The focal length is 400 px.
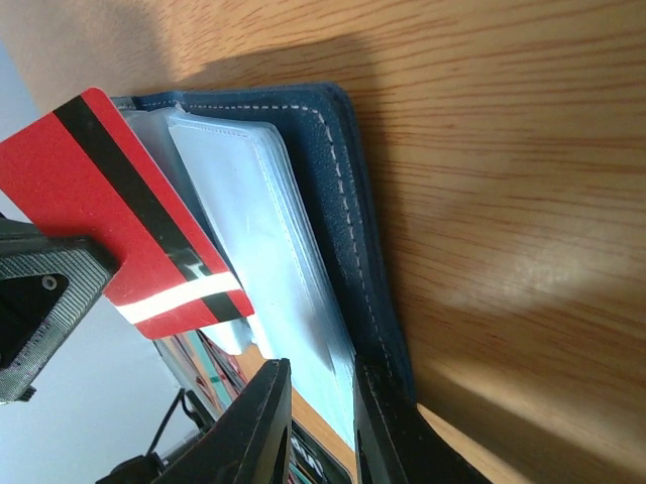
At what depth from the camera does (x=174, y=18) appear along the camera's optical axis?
99 mm

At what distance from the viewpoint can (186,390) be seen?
0.631 metres

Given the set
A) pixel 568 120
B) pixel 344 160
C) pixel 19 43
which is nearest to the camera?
pixel 568 120

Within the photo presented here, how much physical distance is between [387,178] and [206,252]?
80mm

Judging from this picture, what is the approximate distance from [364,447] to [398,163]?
59 millimetres

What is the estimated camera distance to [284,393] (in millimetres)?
82

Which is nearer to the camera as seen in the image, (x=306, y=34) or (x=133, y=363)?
(x=306, y=34)

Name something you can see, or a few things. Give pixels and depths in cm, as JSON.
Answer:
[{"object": "red card", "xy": [101, 192], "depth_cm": 12.1}]

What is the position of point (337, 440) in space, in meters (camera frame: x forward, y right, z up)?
(0.151, 0.007, -0.077)

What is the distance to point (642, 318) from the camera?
1.73 inches

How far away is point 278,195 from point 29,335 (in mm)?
129

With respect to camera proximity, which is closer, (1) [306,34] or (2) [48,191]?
(1) [306,34]

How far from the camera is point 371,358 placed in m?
0.084

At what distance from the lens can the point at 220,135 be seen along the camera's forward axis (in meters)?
0.081

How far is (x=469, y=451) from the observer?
0.083 meters

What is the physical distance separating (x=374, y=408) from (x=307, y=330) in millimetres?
28

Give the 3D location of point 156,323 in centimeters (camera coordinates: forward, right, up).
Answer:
(15.1, -6.2, -3.2)

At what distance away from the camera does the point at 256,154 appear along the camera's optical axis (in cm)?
7.0
